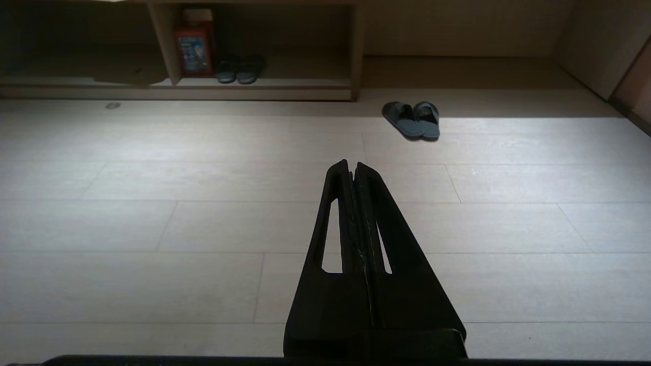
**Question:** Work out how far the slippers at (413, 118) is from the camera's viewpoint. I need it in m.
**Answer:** Maybe 1.36 meters.

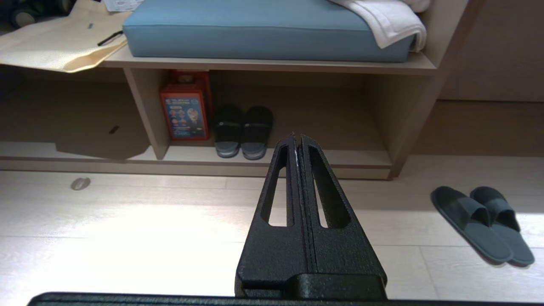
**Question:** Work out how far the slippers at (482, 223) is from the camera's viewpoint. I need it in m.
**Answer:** Maybe 0.84 meters.

